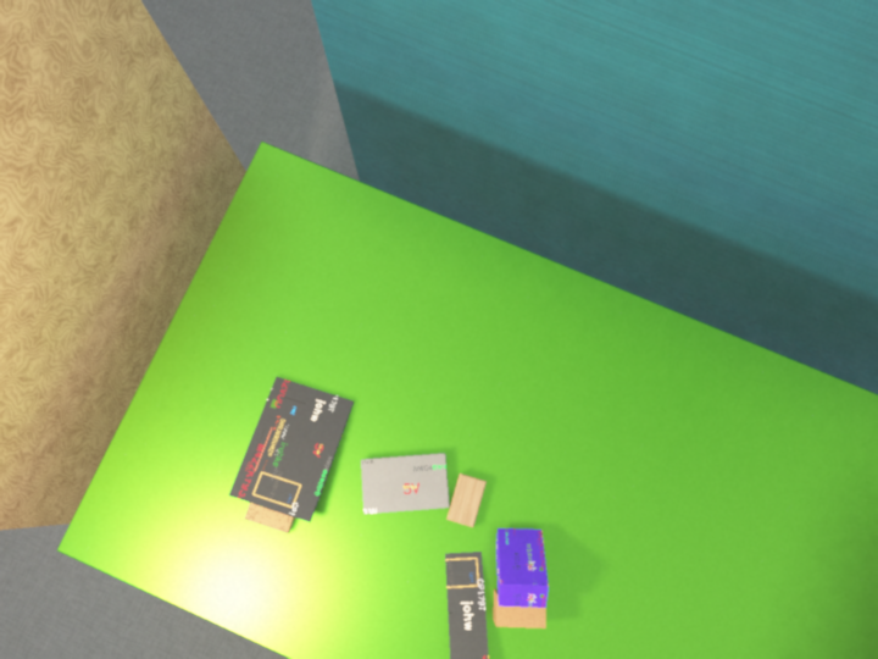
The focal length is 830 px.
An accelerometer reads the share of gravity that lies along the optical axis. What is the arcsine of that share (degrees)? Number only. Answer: 79
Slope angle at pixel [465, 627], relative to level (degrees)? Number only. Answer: 12
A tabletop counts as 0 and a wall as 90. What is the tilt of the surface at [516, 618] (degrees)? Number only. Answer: 0
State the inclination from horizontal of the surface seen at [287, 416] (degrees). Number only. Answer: 10
